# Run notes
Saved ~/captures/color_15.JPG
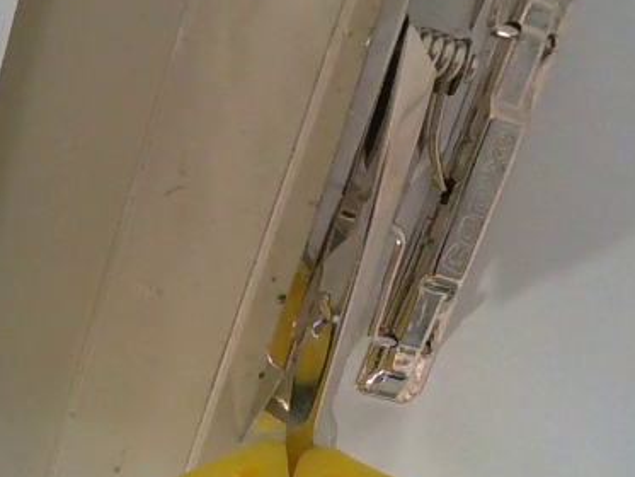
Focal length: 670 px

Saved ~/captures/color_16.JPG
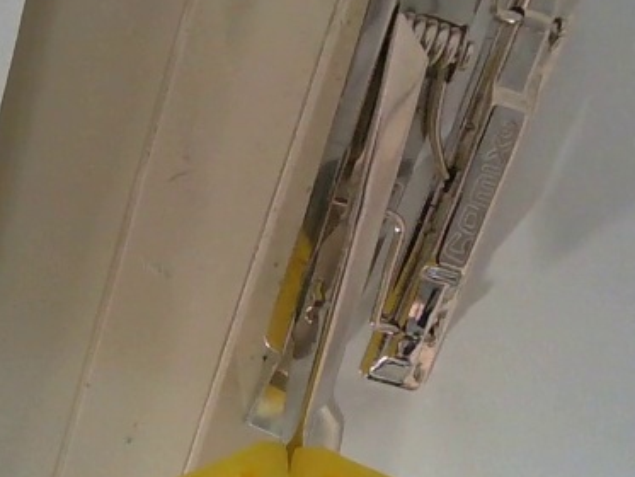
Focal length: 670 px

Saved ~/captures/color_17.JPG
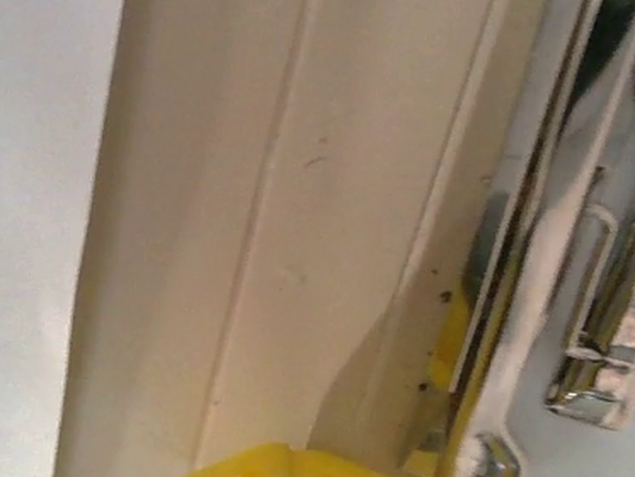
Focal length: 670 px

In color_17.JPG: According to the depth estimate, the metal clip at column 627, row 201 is 0.078 metres from the camera.
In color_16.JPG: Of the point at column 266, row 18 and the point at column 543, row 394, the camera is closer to the point at column 266, row 18.
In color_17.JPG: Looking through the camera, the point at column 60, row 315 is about 0.088 metres away.
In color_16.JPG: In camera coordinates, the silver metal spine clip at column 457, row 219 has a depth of 0.102 metres.
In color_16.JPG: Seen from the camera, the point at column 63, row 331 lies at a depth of 0.101 metres.
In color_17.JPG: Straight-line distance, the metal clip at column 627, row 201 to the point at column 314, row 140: 0.037 metres.
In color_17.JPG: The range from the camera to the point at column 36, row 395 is 0.092 metres.
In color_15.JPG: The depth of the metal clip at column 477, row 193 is 0.102 metres.
